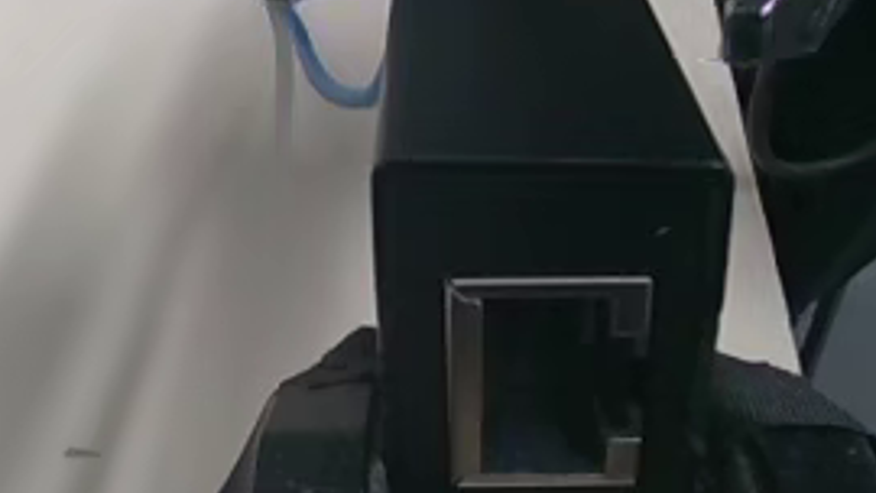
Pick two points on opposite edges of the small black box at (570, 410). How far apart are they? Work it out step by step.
Real size ≈ 1.9 cm
Edge pixels: (384, 410), (699, 410)
Size in pixels = 699 − 384 = 315 px
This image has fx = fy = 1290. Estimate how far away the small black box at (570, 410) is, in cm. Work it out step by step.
Depth = focal length × real size ÷ size in pixels = 1290 × 1.9 ÷ 315 = 7.8 cm
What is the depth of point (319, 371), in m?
0.09
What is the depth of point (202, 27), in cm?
35.5
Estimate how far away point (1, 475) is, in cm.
21.7
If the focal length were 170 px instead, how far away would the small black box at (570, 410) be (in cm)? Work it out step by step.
Depth = focal length × real size ÷ size in pixels = 170 × 1.9 ÷ 315 = 1.0 cm
